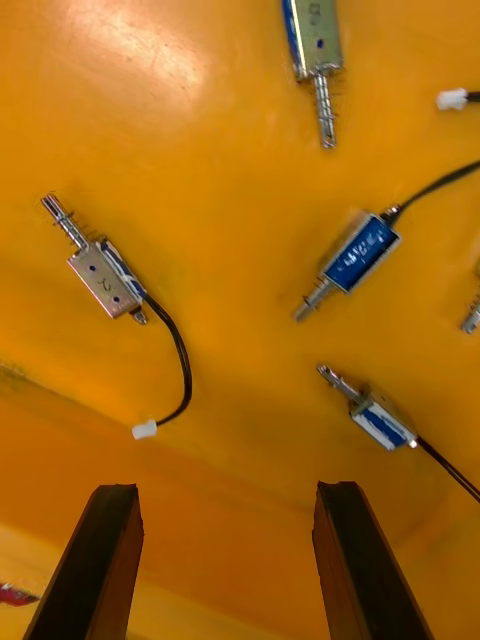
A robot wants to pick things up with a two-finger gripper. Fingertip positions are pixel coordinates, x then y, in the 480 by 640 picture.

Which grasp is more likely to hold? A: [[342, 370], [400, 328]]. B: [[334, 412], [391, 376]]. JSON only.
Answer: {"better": "B", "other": "misses"}

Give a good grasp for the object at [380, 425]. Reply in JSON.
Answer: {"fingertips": [[330, 423], [395, 371]]}

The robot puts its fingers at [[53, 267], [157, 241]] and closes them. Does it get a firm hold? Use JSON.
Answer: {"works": true}

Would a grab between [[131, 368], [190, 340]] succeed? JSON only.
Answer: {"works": false, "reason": "misses"}

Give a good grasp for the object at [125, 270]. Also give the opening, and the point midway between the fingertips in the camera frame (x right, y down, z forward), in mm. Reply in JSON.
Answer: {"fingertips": [[69, 283], [139, 236]], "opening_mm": 37, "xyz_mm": [-52, -20, 160]}

